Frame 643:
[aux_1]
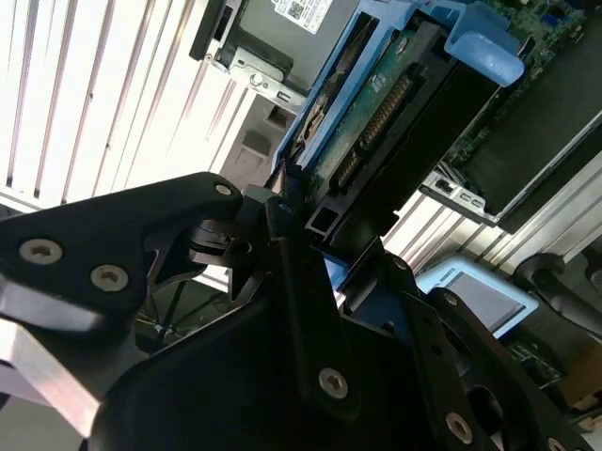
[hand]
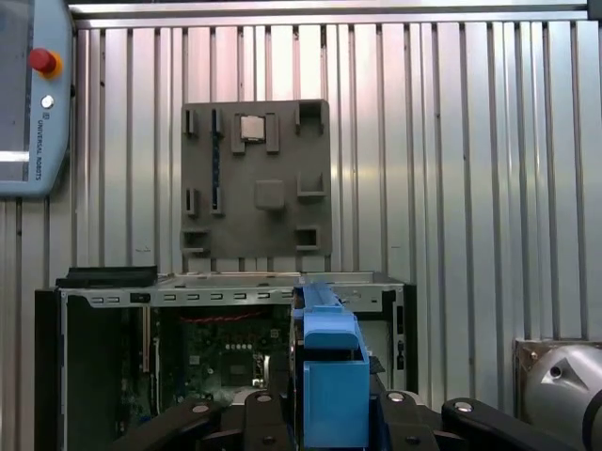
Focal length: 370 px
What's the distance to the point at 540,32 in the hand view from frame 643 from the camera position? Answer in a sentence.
Measured from the camera, the point at 540,32 in the hand view from frame 643 is 53.3 cm away.
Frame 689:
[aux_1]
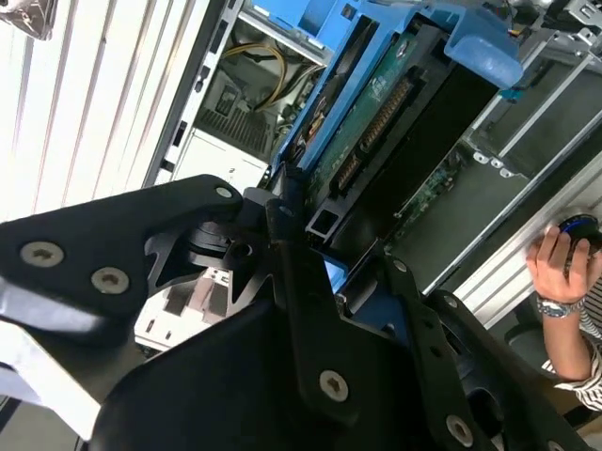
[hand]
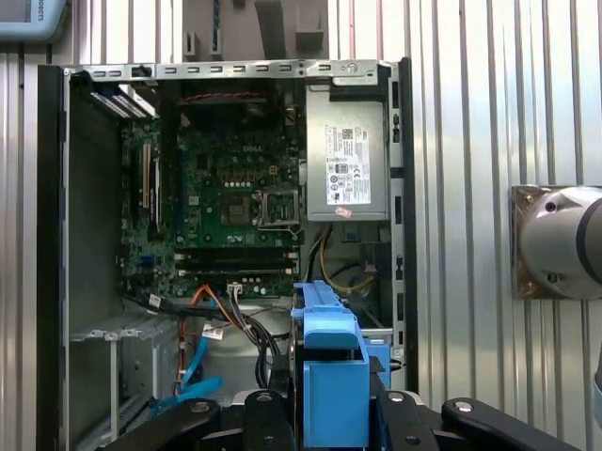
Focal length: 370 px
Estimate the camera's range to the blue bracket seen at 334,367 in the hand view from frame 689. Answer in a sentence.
The blue bracket seen at 334,367 in the hand view from frame 689 appears at a camera distance of 12.0 cm.
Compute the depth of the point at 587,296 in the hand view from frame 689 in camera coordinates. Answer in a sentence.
The depth of the point at 587,296 in the hand view from frame 689 is 48.1 cm.
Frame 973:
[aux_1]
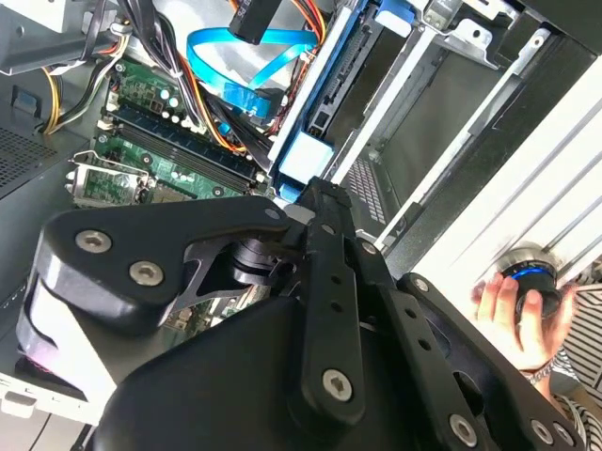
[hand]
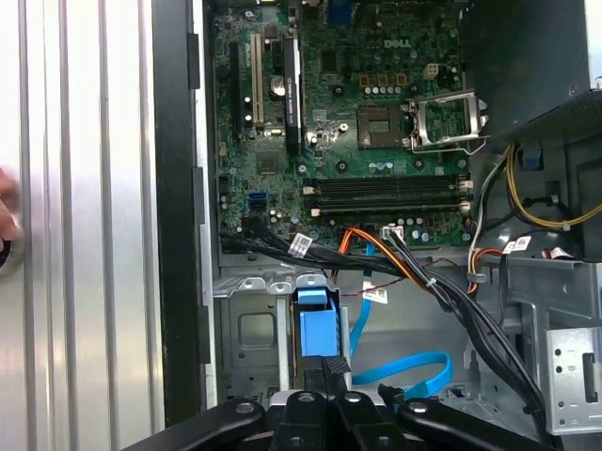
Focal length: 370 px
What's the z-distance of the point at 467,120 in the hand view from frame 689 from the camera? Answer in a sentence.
The point at 467,120 in the hand view from frame 689 has a depth from the camera of 53.0 cm.
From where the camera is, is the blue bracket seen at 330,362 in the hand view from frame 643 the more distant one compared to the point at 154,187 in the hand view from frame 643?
No.
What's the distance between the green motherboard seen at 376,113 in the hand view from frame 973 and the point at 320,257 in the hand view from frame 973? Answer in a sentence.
The distance of the green motherboard seen at 376,113 in the hand view from frame 973 from the point at 320,257 in the hand view from frame 973 is about 16.4 cm.
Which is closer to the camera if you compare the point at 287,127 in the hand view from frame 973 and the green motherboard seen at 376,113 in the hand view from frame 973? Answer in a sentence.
When the point at 287,127 in the hand view from frame 973 and the green motherboard seen at 376,113 in the hand view from frame 973 are compared by distance to the camera, the closer is the point at 287,127 in the hand view from frame 973.
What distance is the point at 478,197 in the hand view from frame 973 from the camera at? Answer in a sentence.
The distance from the camera to the point at 478,197 in the hand view from frame 973 is 36.9 cm.
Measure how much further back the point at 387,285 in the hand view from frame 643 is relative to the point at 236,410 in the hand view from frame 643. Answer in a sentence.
From the camera, the point at 387,285 in the hand view from frame 643 is more distant than the point at 236,410 in the hand view from frame 643 by 23.8 cm.
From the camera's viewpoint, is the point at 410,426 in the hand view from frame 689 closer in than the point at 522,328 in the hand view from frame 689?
Yes.
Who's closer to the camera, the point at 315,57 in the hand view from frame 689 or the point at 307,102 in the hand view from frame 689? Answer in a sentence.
Between the point at 315,57 in the hand view from frame 689 and the point at 307,102 in the hand view from frame 689, the one that comes first in depth is the point at 307,102 in the hand view from frame 689.
